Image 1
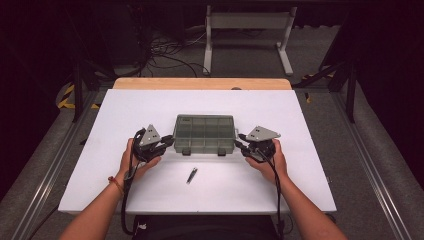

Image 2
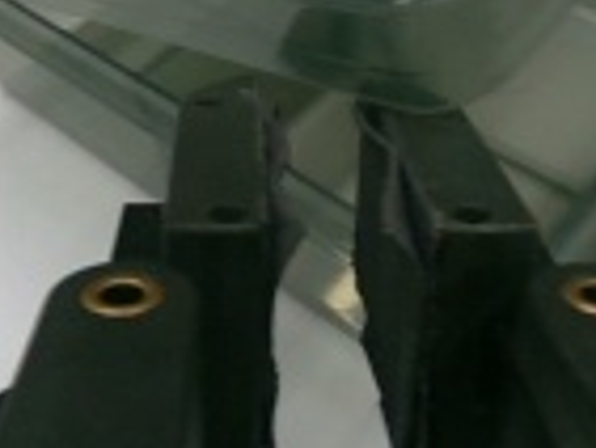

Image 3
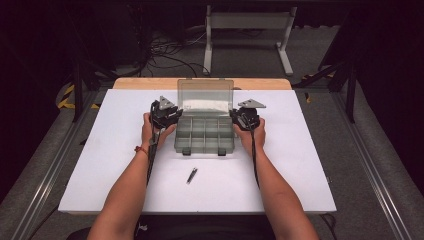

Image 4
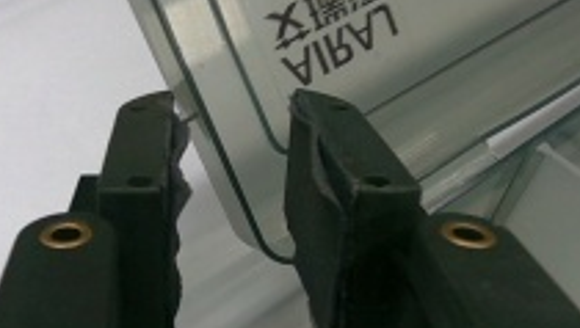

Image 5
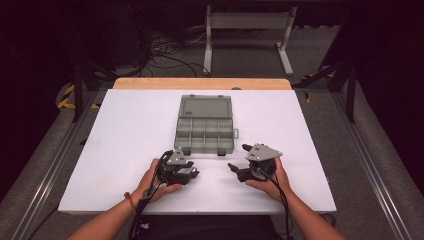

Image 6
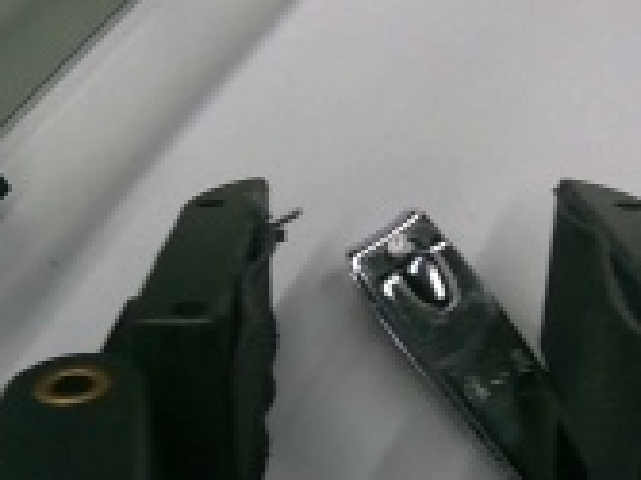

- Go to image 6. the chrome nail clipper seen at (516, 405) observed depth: 9.7 centimetres
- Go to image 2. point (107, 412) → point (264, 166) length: 3.6 centimetres
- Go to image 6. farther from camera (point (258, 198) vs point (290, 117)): point (290, 117)
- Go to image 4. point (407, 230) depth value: 8.1 centimetres
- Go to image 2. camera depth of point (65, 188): 18.1 centimetres
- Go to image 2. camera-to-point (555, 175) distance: 16.7 centimetres
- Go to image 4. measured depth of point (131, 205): 7.8 centimetres
